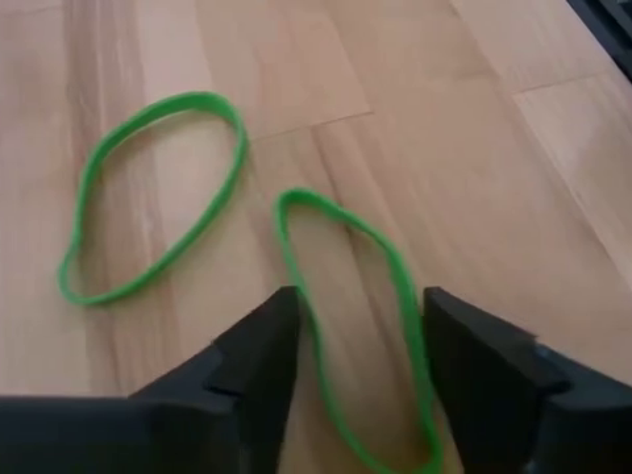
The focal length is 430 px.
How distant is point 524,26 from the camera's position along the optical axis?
0.435 ft

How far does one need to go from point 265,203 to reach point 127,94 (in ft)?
0.177

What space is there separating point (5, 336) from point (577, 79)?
0.164 meters

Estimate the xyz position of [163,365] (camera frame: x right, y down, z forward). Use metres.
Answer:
(-0.033, 0.028, 0.093)

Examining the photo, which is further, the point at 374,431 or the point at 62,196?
the point at 62,196

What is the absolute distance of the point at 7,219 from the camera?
0.106 metres

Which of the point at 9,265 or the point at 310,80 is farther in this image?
the point at 310,80

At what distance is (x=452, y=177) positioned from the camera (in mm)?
111

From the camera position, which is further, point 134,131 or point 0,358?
point 134,131

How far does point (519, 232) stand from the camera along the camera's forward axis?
0.105 meters

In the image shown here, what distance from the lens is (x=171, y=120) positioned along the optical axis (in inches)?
4.66

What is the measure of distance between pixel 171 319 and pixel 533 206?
0.093m

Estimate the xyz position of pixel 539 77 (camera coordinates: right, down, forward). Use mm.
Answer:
(66, -47, 125)

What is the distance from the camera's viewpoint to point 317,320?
0.316ft

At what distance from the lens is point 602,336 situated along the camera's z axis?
9.4 cm

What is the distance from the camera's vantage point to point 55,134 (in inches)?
4.58

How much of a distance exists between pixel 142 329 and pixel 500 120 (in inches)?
4.23

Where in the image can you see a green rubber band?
(360, 296)
